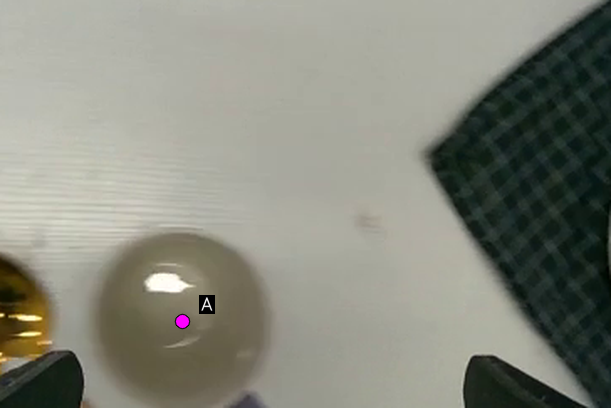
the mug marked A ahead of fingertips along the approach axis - 10.1 centimeters
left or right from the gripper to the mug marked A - left
